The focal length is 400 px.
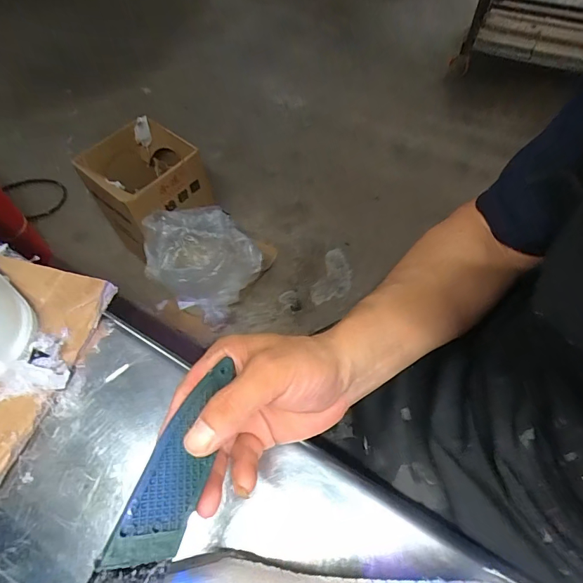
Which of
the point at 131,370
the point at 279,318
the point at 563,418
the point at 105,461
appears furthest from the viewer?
the point at 279,318

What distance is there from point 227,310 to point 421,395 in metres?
0.782

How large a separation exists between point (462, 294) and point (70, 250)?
128.5 cm

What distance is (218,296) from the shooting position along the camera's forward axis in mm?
1070

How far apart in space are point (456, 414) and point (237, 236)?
77.5 centimetres

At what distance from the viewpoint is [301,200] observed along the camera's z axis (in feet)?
4.753

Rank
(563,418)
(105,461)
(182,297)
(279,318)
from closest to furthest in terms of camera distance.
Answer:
(563,418) → (105,461) → (182,297) → (279,318)

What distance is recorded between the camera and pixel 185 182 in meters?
1.085

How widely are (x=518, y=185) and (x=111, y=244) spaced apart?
129.4cm

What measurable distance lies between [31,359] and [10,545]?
0.446ft

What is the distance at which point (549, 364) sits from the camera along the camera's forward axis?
28.0 cm

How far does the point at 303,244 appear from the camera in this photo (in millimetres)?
1363

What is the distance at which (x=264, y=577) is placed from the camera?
0.750 ft

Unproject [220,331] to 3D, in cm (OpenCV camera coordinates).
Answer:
(-20.9, 11.8, 117.8)

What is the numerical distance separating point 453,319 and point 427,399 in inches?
4.49

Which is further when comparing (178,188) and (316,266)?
(316,266)

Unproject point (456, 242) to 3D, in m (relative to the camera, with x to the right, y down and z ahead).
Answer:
(0.138, -0.041, 0.332)

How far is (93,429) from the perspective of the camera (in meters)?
0.328

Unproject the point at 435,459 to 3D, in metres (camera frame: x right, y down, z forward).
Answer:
(0.126, 0.148, 0.349)

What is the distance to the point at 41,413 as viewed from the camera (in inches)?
13.01

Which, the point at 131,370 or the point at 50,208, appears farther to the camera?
the point at 50,208

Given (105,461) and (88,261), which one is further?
(88,261)

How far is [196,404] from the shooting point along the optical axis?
0.233 metres
